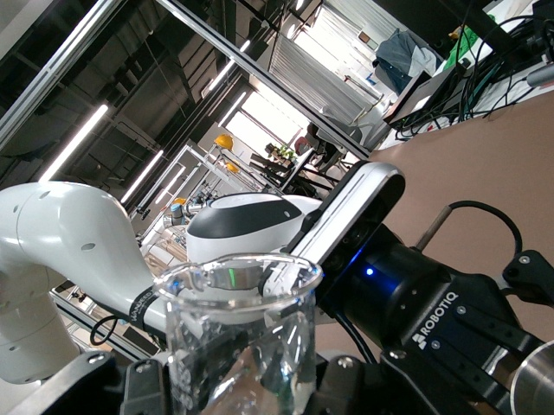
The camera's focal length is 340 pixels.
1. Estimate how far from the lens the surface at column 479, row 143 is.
~0.683 m
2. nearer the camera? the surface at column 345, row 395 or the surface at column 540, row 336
the surface at column 345, row 395
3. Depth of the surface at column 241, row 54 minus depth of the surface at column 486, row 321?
~1.103 m
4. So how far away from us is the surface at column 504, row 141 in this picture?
~0.611 m
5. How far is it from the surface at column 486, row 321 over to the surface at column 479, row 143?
~0.604 m
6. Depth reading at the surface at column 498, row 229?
~0.479 m
